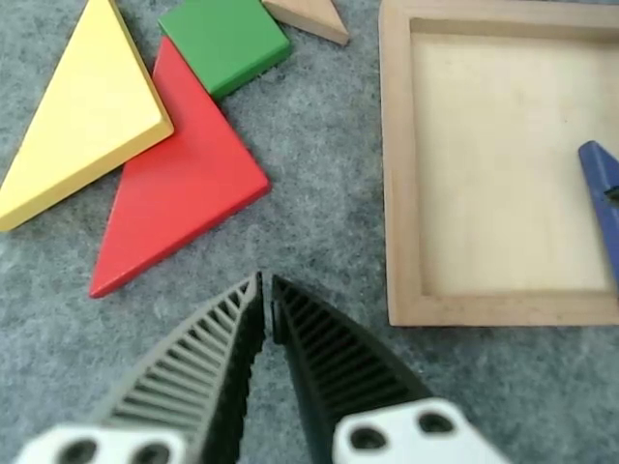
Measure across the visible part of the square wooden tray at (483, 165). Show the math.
Real size ~ 7.6 cm
Edge pixels: (383, 163), (580, 163)
Size in pixels = 580 - 383 = 197 px
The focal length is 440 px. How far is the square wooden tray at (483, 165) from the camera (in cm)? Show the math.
Distance = focal length * real size / size in pixels = 440 * 7.6 / 197 = 17.0 cm
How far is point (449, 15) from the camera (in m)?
0.17
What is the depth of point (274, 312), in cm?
12.4
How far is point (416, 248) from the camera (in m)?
0.15
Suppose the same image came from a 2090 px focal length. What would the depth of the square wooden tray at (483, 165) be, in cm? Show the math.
Distance = focal length * real size / size in pixels = 2090 * 7.6 / 197 = 80.6 cm
